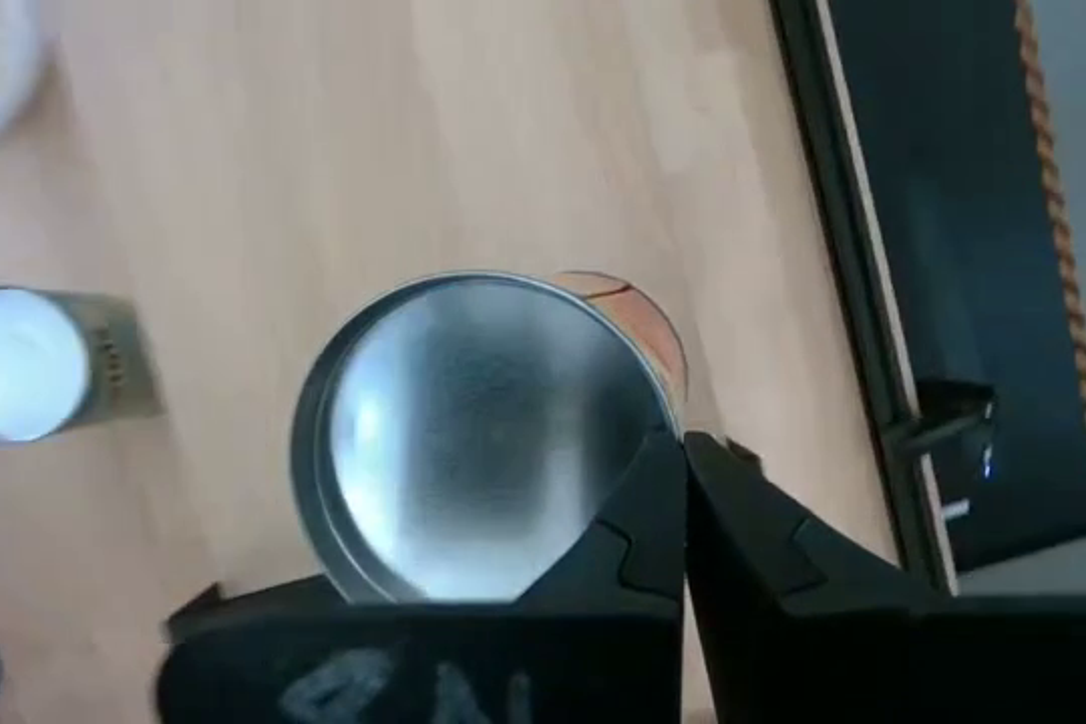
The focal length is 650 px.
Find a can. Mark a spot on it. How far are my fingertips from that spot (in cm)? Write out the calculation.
Where the fingertips would meet: at (679, 471), depth ≈ 10.9 cm
Can: at (63, 369), depth ≈ 26.9 cm
Ahead = object depth - fingertip depth = 26.9 - 10.9 = 16.0 cm
Right of the fingertips ≈ -24.4 cm
Down from the fingertips ≈ -1.5 cm
Distance = √(ahead² + right² + down²) = √(16.0² + (-24.4)² + (-1.5)²) = 29.2 cm
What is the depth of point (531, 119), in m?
0.241
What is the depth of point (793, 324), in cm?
41.3
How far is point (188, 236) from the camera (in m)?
0.228
